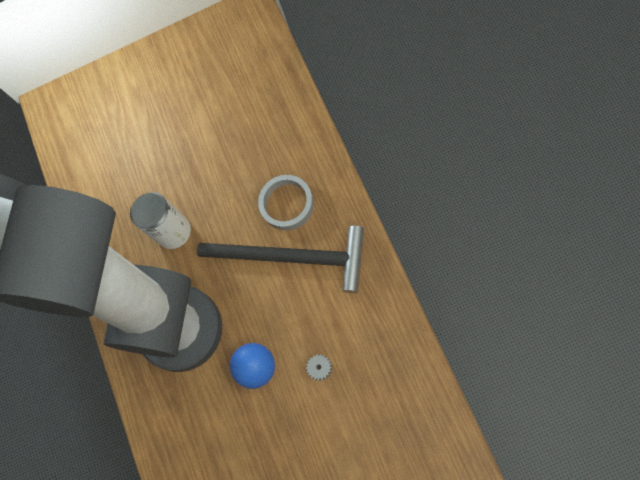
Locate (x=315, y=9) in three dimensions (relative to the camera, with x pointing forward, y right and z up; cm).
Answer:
(228.2, -1.3, 67.1)

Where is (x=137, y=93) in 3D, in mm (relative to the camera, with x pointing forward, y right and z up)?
(1483, -345, 277)

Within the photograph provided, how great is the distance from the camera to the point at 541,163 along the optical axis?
6.680ft

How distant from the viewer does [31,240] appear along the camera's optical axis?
811mm

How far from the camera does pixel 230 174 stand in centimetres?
140.2

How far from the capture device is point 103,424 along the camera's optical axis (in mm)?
2031

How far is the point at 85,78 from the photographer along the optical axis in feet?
4.961

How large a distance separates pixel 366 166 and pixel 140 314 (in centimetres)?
116.0

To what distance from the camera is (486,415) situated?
6.168ft

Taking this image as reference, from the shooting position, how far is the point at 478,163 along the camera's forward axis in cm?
206.5

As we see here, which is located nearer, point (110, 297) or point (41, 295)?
point (41, 295)

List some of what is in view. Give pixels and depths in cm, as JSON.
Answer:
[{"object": "ball", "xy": [252, 366], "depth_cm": 122.2}]

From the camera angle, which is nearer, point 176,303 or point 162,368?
point 176,303

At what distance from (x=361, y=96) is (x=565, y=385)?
93.4 cm

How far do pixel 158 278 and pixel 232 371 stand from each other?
0.662ft

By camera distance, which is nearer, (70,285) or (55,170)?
(70,285)

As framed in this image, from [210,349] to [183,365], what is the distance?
50mm

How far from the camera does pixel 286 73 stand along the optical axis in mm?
1442
